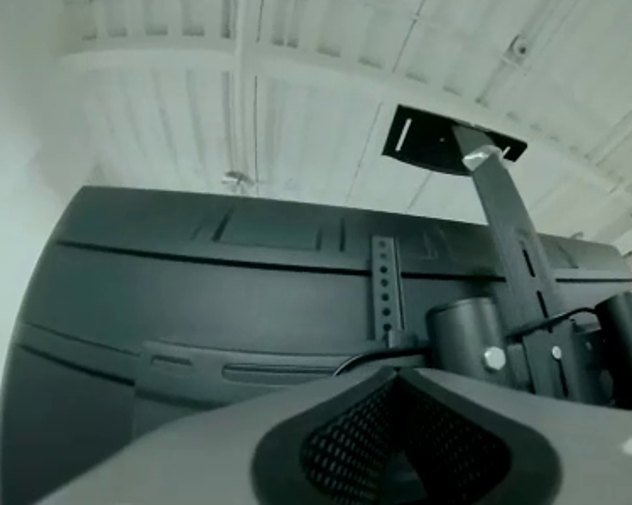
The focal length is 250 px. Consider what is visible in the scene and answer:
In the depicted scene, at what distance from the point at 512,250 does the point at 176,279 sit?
36.7cm

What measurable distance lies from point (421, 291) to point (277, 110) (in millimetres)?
1566

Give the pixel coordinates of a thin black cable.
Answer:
(360, 357)

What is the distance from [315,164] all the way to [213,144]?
734 mm

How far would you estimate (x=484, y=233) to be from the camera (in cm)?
36.6

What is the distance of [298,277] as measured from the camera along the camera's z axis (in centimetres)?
29.0

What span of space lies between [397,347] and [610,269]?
1.838 ft

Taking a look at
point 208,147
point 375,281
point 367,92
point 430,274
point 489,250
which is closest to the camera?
point 375,281

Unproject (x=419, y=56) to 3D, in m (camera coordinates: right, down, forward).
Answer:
(0.490, -1.062, 1.071)

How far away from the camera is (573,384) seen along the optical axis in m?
0.137

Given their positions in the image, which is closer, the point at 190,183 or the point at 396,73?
the point at 396,73

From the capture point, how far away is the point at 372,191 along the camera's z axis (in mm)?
2007

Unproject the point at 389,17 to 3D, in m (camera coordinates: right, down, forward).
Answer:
(0.279, -1.158, 0.941)

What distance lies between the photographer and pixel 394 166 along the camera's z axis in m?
1.750

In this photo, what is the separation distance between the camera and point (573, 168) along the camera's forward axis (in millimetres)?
1223

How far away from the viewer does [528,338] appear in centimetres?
16.5

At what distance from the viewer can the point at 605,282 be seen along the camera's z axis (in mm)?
290

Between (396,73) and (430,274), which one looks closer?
(430,274)
